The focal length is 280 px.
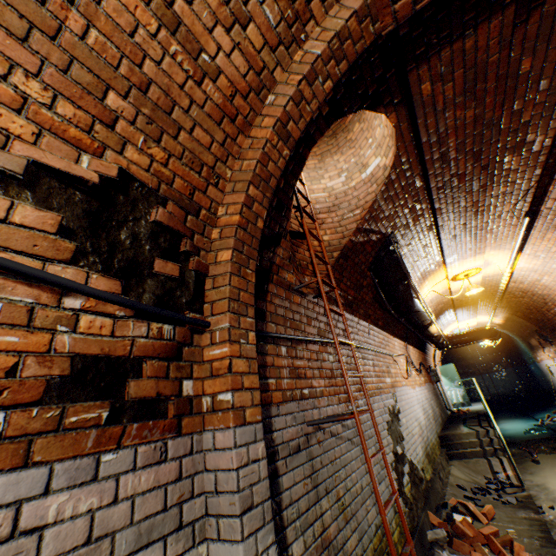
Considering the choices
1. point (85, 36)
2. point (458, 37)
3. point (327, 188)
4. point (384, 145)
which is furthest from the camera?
point (327, 188)

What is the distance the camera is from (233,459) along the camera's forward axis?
54.6 inches

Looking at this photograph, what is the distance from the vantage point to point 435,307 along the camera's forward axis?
32.2 feet

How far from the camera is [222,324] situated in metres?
1.68

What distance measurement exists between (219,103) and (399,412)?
5.53 metres

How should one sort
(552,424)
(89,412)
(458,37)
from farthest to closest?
(552,424) → (458,37) → (89,412)

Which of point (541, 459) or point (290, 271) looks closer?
point (290, 271)

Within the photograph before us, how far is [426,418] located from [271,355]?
7231 millimetres

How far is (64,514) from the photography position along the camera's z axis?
0.96 meters

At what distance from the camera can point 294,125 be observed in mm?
2092

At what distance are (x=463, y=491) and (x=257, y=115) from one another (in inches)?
290

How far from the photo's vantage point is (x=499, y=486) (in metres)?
5.68

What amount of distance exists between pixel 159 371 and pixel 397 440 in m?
4.44

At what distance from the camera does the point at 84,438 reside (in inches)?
41.9

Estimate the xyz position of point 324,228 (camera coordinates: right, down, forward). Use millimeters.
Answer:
(646, -682, 3863)

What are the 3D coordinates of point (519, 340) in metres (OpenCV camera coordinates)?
(13.14, 3.42, 15.10)

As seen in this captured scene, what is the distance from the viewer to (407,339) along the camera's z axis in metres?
8.16

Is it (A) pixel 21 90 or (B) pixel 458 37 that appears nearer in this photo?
(A) pixel 21 90

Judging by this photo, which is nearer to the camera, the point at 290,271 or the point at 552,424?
the point at 290,271

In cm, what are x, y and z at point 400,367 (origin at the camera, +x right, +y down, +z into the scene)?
(295, 215, 672)

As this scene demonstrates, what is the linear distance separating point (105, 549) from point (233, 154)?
2.19m

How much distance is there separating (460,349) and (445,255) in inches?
718

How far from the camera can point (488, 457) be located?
22.1 feet
